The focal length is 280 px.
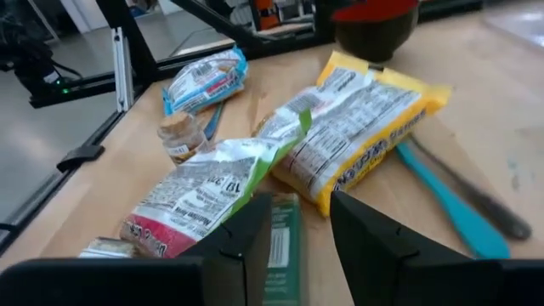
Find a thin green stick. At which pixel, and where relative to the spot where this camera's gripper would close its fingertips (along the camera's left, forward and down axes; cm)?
[282, 252], offset (0.6, 3.5, 3.3)

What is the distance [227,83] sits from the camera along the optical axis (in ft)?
1.26

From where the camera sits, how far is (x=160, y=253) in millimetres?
132

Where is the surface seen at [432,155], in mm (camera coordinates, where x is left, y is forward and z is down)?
(-130, 223, 0)

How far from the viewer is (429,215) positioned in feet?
0.61

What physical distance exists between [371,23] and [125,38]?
0.42 meters

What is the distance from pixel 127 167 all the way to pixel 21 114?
4.21 metres

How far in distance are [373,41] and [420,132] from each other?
162 mm

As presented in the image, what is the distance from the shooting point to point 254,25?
2.45m

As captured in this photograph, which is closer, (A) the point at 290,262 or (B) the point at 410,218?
(A) the point at 290,262

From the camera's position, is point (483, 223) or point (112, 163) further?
point (112, 163)

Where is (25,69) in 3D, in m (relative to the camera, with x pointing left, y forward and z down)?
(0.498, 0.547, -0.172)

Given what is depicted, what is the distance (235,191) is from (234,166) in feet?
0.07

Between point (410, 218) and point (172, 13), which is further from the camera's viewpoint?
point (172, 13)

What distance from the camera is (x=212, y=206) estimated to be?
0.14 metres

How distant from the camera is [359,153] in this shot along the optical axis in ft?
0.67

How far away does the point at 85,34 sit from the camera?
16.937 feet

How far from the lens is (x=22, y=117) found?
127.71 inches

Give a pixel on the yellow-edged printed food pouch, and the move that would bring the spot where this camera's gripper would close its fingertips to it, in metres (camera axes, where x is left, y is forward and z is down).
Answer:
[365,127], offset (-0.059, 0.099, -0.039)
